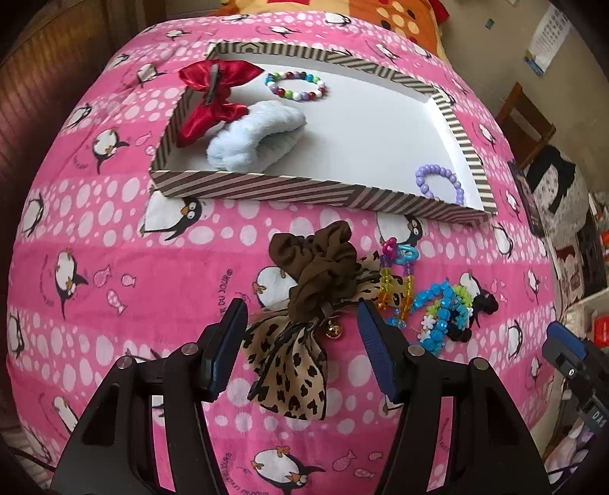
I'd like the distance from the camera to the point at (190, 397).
53 millimetres
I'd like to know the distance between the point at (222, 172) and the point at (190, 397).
127 millimetres
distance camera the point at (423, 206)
181 millimetres
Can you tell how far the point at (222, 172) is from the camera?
138 millimetres
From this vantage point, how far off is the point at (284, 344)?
132 millimetres
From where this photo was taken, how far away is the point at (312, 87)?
237 millimetres
